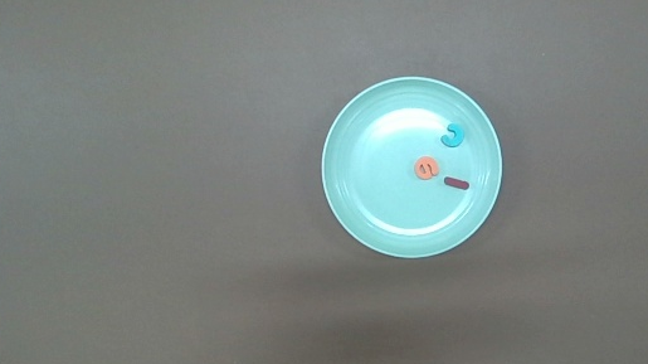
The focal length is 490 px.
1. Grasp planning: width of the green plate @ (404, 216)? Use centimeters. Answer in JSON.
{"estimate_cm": 19.6}
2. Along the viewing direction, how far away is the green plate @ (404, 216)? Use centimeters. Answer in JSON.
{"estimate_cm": 56.1}
